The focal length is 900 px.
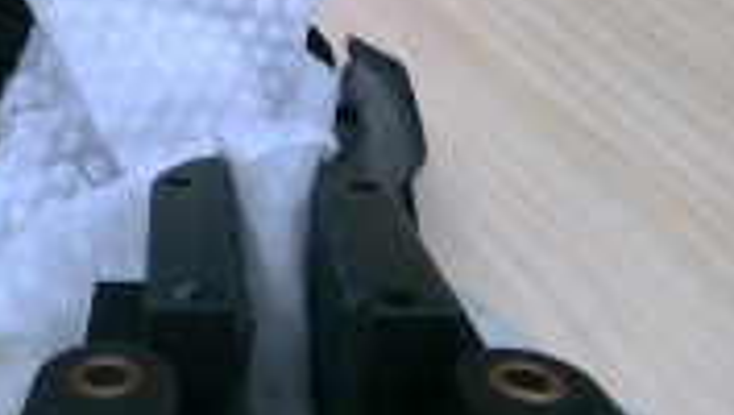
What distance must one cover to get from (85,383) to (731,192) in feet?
0.450

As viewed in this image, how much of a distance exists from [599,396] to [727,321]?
0.099m

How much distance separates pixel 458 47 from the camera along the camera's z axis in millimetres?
176

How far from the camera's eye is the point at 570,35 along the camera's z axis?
183 mm

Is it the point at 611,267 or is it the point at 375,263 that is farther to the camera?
the point at 611,267

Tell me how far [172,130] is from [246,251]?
1.7 cm

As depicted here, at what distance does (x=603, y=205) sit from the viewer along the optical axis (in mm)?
167

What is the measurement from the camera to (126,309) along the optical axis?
0.264ft

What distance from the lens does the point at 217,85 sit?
0.104m

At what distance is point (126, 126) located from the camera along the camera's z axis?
0.320 feet

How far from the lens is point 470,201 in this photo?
0.161 metres

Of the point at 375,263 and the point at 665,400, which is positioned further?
the point at 665,400

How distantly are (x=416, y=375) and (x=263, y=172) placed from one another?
0.104 feet

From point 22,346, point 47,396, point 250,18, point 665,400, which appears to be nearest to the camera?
point 47,396

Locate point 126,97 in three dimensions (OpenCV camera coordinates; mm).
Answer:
(-27, -12, 98)

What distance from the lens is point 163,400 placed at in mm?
64

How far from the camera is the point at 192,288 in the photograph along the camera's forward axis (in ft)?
0.240

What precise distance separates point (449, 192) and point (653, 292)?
36 millimetres

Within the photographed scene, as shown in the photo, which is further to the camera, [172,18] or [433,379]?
[172,18]

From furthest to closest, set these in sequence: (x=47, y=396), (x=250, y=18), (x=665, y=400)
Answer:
(x=665, y=400) → (x=250, y=18) → (x=47, y=396)

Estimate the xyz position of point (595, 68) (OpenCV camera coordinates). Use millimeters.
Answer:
(41, -26, 180)

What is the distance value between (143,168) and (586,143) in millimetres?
97

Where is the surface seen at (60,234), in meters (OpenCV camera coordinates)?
(-0.033, 0.003, 0.092)
